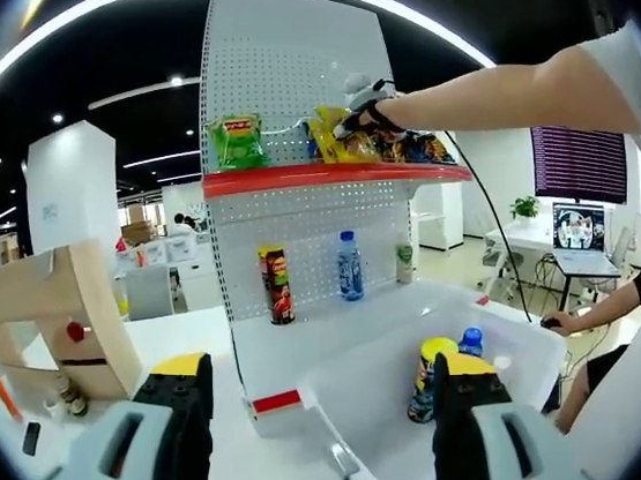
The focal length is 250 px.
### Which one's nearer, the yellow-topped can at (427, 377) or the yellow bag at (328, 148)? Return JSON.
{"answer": "yellow-topped can"}

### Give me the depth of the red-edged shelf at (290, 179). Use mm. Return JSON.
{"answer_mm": 396}

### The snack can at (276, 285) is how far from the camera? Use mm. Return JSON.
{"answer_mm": 593}

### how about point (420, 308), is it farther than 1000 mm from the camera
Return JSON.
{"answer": false}

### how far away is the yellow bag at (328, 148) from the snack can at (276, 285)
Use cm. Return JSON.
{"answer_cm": 37.0}

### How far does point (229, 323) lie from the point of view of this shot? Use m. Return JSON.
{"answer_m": 0.648}

